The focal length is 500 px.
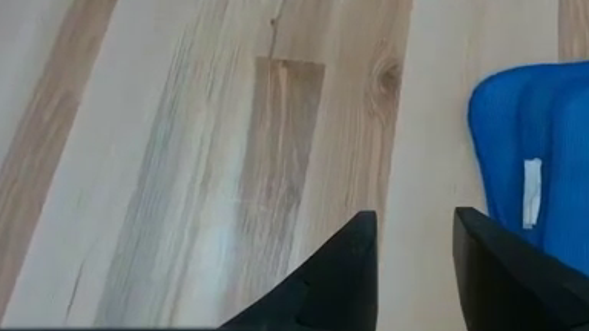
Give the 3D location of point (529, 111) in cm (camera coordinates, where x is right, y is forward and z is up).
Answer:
(12.6, 25.1, 2.9)

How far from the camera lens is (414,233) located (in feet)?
0.817

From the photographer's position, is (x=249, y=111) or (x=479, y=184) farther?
(x=249, y=111)

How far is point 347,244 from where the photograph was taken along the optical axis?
86 millimetres

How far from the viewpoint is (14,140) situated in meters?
0.292

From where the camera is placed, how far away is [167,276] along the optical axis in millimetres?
259

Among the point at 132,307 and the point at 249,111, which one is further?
the point at 249,111

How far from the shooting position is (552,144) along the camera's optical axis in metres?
0.240

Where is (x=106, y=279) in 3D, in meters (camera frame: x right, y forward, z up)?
(-0.091, 0.263, -0.056)

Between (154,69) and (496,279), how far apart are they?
10.09 inches

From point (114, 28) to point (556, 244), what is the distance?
0.272m

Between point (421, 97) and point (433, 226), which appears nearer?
point (433, 226)

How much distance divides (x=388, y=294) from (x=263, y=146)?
0.102 meters

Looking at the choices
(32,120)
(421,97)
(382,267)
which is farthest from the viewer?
(32,120)

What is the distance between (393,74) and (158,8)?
14.6 cm

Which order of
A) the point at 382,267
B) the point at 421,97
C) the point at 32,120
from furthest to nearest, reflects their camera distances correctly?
the point at 32,120, the point at 421,97, the point at 382,267

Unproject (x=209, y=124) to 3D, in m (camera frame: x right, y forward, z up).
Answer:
(-0.045, 0.281, 0.023)

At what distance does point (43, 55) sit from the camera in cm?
30.6

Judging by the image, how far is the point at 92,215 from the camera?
10.78 inches

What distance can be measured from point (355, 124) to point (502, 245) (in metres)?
0.192

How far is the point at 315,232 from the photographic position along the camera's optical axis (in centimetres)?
25.6

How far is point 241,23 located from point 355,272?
0.812 feet

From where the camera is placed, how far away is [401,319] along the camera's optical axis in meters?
0.238
